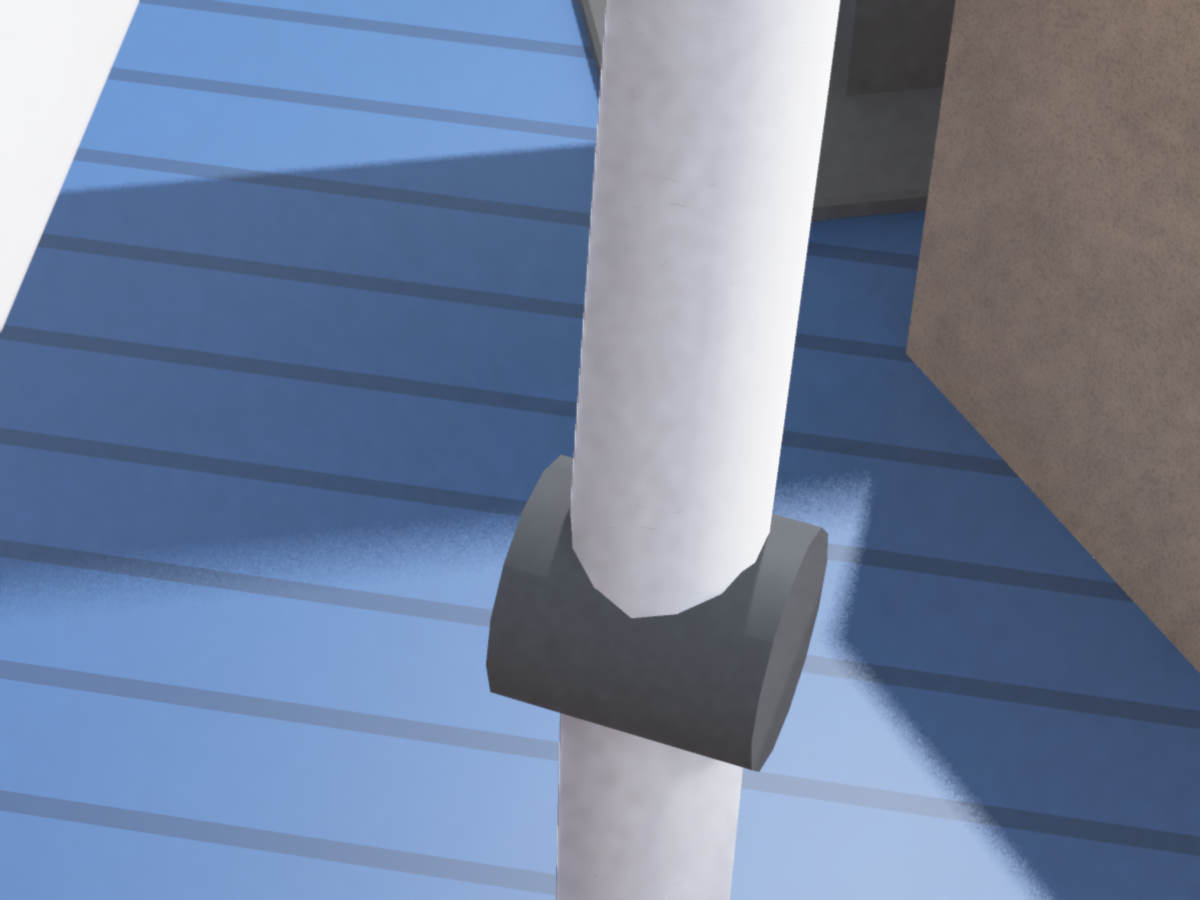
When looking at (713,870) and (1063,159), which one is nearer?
(713,870)

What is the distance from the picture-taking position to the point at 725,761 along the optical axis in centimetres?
57.7

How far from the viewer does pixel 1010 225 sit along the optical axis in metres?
0.84

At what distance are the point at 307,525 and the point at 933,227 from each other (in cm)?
21.3

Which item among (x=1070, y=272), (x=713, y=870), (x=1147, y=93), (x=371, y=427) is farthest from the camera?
(x=371, y=427)

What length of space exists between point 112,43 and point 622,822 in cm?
40.5

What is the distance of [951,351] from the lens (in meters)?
0.90

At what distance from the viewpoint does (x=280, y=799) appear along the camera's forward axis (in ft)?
2.60

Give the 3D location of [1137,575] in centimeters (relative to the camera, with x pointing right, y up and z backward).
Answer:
(15.9, -3.7, -84.5)

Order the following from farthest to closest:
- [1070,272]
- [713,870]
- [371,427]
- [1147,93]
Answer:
[371,427] > [1070,272] > [1147,93] > [713,870]

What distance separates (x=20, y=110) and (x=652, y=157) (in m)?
0.29

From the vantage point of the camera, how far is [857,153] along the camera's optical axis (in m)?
0.98

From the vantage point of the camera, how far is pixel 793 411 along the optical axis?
2.969 ft

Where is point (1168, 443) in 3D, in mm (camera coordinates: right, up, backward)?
(161, 2, -805)

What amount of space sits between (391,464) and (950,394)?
17.9 centimetres

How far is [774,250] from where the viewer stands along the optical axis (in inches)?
20.18

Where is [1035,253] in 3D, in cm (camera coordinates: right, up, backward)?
(12.7, 5.7, -83.3)

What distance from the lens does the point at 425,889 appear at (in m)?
0.77

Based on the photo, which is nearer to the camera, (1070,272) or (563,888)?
(563,888)

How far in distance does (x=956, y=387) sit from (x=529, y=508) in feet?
1.16

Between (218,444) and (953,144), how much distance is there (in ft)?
0.80

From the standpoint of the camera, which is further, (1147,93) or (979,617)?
(979,617)

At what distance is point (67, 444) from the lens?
2.908 ft
